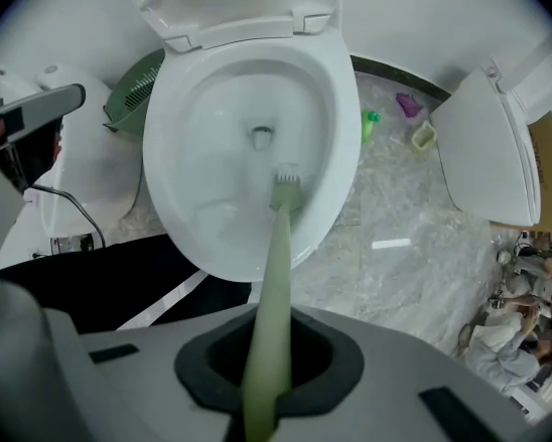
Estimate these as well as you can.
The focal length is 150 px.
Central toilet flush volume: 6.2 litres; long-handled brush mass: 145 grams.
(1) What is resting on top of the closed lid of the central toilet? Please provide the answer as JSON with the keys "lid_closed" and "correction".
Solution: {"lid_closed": false, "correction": "The central toilet is open, and a long-handled brush reaches into its bowl."}
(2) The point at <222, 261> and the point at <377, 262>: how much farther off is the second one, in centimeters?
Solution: about 37.4 cm
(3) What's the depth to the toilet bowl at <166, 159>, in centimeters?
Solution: about 20.7 cm
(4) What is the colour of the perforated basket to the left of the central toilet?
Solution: The perforated basket is green.
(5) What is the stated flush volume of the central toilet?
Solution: 6.2 litres
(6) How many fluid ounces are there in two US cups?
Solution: 16 US fluid ounces
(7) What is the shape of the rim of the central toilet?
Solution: The rim is oval.
